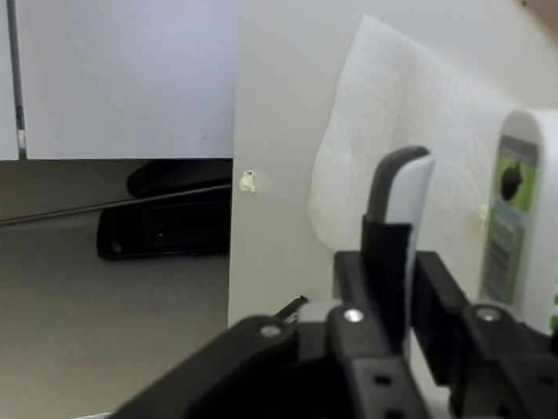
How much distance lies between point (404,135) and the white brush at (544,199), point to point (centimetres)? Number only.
23.5
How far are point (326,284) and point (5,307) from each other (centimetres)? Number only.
119.1
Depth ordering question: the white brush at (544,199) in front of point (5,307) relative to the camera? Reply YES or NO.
YES
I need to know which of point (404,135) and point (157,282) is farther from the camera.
point (157,282)
